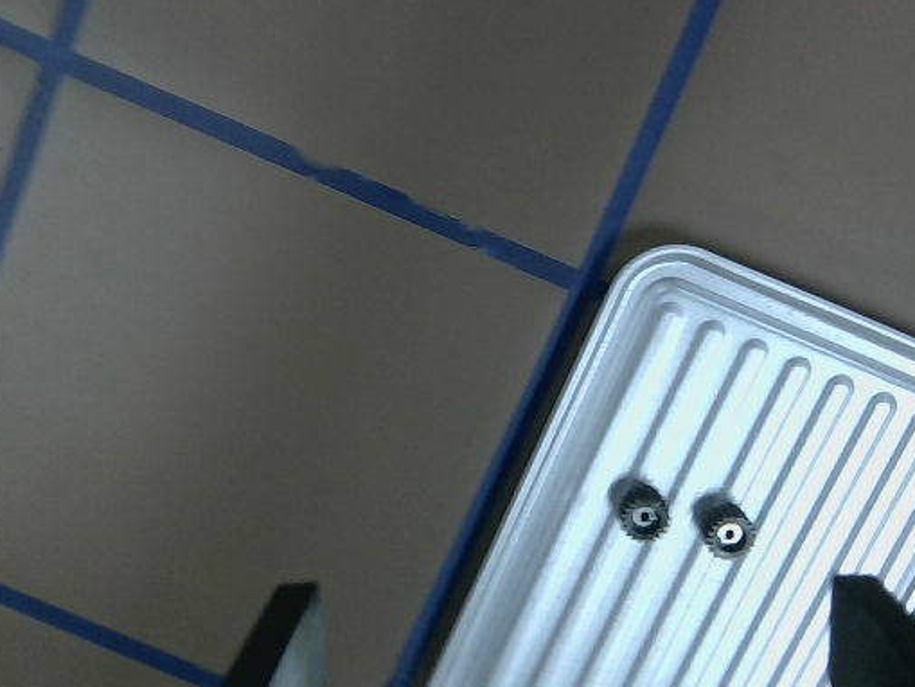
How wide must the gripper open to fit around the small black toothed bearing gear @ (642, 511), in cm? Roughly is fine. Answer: Approx. 2 centimetres.
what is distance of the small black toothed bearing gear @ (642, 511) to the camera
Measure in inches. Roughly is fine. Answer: Approx. 14 inches.
